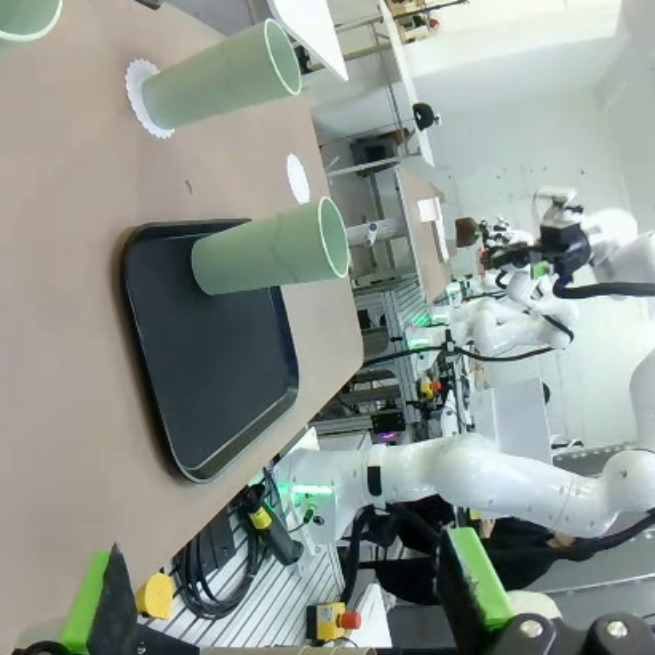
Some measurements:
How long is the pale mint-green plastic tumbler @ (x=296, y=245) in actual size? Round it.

It comes to about 17 cm.

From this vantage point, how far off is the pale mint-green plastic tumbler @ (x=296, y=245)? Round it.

I'd estimate 56 cm.

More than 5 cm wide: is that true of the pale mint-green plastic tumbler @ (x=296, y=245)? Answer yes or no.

Yes

